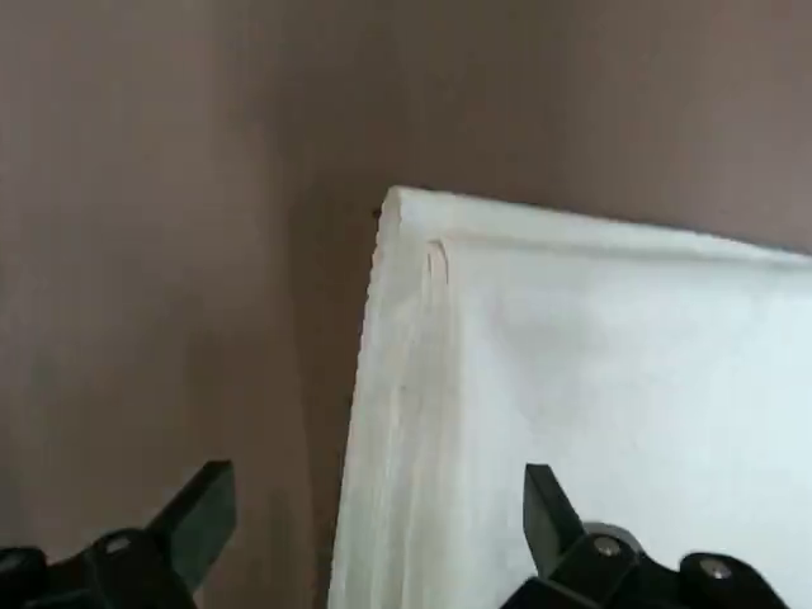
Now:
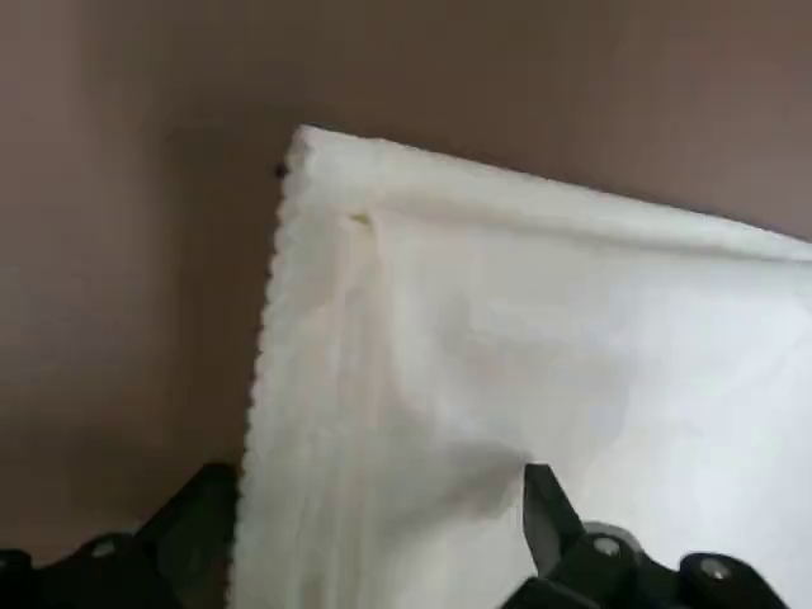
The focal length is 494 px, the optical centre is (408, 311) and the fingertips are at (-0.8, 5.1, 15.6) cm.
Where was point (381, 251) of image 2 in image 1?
[450, 264]
